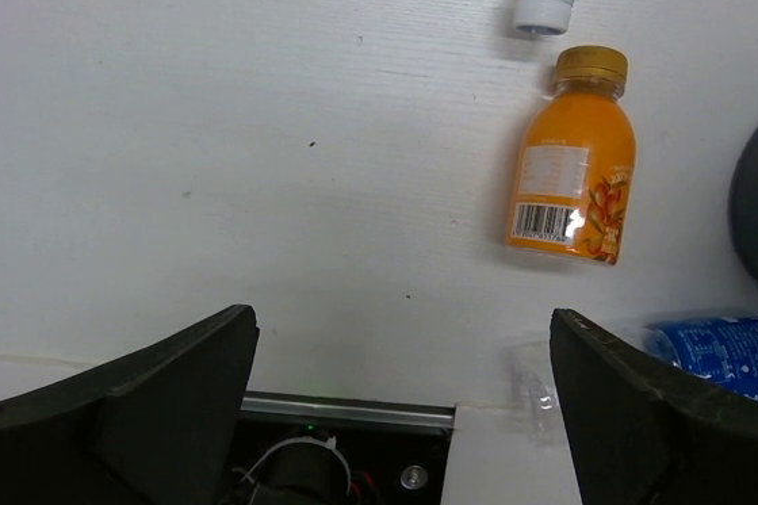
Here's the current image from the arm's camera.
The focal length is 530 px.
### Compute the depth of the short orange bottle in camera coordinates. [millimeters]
The picture puts the short orange bottle at a depth of 272 mm.

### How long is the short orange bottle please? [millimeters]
In real life, the short orange bottle is about 114 mm long.

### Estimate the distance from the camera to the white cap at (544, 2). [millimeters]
The estimated depth of the white cap at (544, 2) from the camera is 269 mm.

